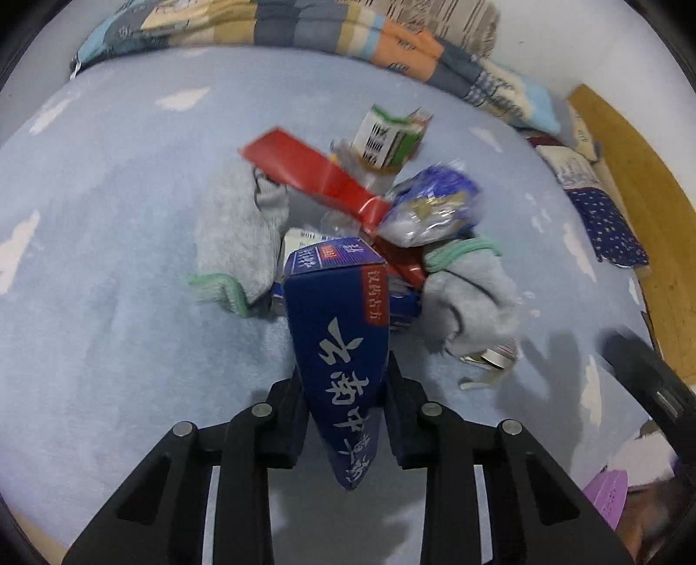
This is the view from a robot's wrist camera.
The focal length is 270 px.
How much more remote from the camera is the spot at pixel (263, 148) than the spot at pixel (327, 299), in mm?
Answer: The spot at pixel (263, 148) is 42 millimeters farther back.
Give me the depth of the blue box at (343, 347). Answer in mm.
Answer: About 79 millimeters from the camera.
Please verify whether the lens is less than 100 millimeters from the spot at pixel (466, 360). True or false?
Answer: False
